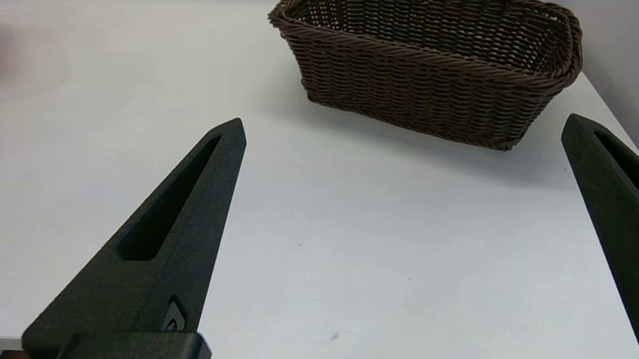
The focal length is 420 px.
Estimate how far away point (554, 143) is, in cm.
42.2
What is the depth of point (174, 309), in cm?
7.7
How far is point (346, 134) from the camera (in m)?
0.42
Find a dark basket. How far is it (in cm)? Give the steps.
Position in the image: (428, 61)
Edge pixels: (275, 28), (570, 85)
Span in pixels = sqrt((570 - 275)^2 + (85 - 28)^2) = 300 px
Physical span: about 26.0 cm
Depth = focal length * physical span / span in pixels = 420 * 26.0 / 300 = 36.4 cm
